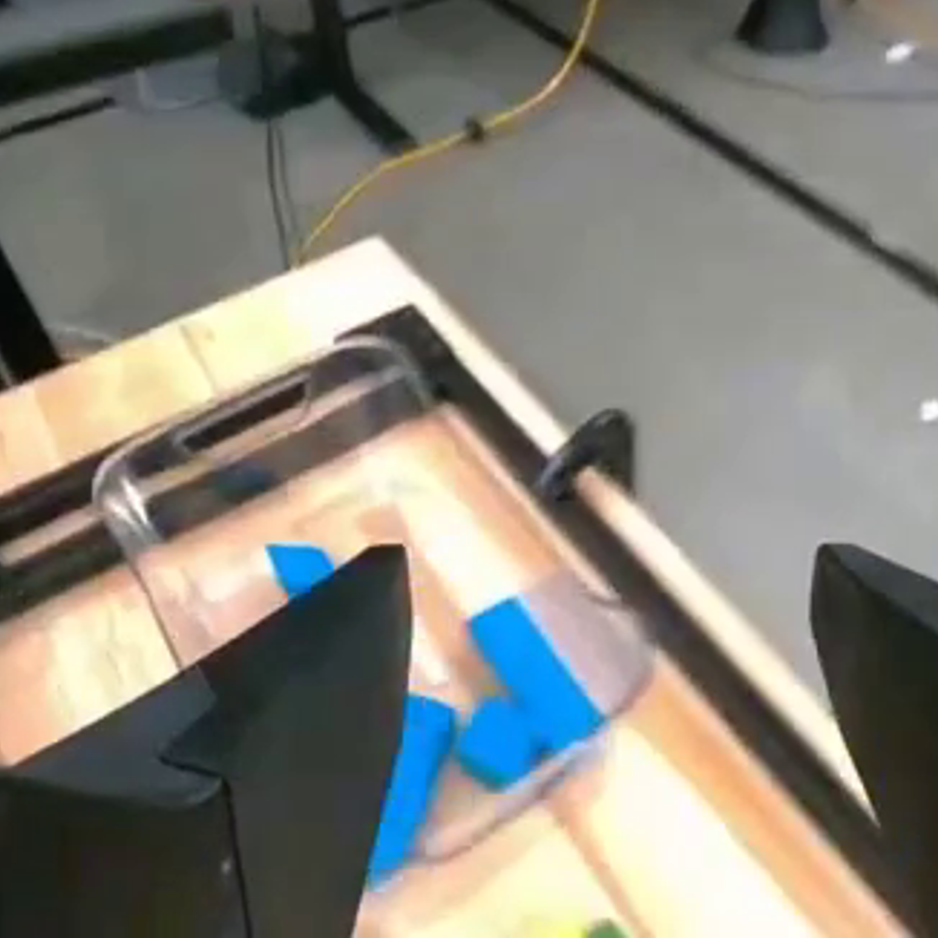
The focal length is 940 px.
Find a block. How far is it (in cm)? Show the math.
Location: (539, 683)
Endpoints: (487, 607), (580, 742)
Span in the image = sqrt((580 - 487)^2 + (742 - 607)^2) = 164 px
Actual span: about 8.6 cm
Distance = focal length * actual span / span in the image = 940 * 8.6 / 164 = 49.3 cm
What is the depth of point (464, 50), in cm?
287.1
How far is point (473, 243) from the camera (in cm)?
222.1
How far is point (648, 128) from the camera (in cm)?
253.6
